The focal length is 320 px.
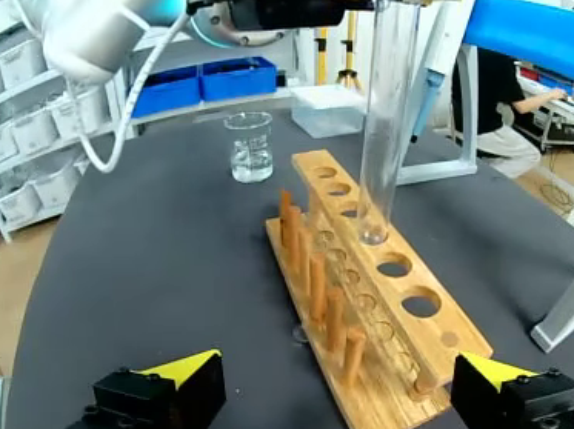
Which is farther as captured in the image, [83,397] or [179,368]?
[83,397]

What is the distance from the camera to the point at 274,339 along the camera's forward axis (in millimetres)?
241

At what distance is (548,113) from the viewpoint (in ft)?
7.266

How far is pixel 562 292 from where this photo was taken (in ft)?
0.773

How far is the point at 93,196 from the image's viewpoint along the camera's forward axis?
1.521 ft

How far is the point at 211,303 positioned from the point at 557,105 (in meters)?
1.880

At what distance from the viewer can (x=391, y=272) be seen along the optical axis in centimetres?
28.8

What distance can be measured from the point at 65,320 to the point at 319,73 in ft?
5.706

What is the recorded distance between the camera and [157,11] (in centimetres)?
24.3

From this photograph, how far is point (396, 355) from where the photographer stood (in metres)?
0.202

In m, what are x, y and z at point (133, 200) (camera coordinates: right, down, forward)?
(-0.226, -0.024, 0.437)

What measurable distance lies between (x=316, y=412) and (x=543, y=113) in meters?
3.389

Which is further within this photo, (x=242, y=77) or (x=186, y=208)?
(x=242, y=77)

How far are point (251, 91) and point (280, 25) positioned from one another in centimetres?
164.8

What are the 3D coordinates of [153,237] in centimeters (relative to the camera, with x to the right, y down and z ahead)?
(-15.9, 2.4, 36.1)

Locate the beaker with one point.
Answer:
(250, 145)

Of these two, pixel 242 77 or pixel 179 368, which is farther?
pixel 242 77

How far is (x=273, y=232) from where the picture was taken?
1.084ft
